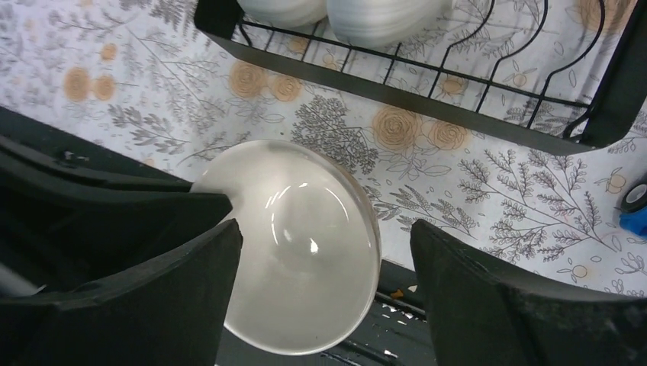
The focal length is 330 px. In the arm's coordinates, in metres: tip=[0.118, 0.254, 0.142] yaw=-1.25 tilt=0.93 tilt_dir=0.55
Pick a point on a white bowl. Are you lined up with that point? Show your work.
White bowl: pixel (308, 268)
Going straight down, the gripper lands at: (345, 220)
Error right in the image: about -0.025 m
Error up in the image: about -0.031 m
Image right, in the arm's axes = (cos(yaw), sin(yaw)) = (cos(-1.25), sin(-1.25)) = (0.315, -0.949)
Image up, in the arm's axes = (-sin(yaw), cos(yaw)) = (0.949, 0.315)
Move = error right * image right + error up * image up = -0.025 * (0.315, -0.949) + (-0.031) * (0.949, 0.315) = (-0.037, 0.014) m
New position = tip + move = (0.118, 0.254) + (-0.037, 0.014) = (0.081, 0.268) m
Distance to move = sqrt((-0.037)^2 + 0.014^2) = 0.040 m
Lined up (within 0.02 m)? 0.040 >= 0.02, so no
